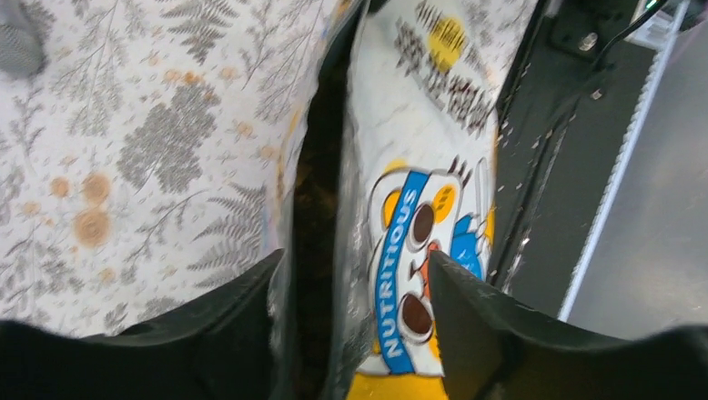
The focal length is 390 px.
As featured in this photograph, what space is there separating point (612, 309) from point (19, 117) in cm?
64.2

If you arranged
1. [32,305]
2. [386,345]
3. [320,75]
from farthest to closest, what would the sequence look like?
[32,305] → [386,345] → [320,75]

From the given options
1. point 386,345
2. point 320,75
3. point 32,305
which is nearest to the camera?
point 320,75

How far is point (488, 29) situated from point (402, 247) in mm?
316

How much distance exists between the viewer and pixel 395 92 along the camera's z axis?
0.556 ft

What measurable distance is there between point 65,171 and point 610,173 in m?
0.561

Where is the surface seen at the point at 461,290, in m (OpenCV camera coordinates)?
(0.028, 0.024, 0.101)

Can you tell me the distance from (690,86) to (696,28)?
0.198ft

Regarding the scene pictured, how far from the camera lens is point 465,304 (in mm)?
95

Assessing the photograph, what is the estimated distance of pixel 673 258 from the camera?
1.225 ft

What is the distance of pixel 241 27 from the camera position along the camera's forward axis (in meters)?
0.416

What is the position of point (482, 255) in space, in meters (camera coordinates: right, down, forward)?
(0.086, 0.036, 0.256)

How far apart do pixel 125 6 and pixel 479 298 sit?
0.487 m

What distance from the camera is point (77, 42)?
42.4 centimetres

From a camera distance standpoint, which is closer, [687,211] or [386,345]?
[386,345]

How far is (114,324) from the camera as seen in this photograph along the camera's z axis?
402 millimetres

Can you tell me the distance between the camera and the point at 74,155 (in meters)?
0.416

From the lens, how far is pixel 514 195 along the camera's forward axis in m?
0.388

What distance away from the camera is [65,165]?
0.416 metres

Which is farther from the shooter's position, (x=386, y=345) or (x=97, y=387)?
(x=386, y=345)

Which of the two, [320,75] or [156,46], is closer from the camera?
[320,75]

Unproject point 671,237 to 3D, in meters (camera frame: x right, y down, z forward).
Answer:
(0.316, 0.037, 0.375)
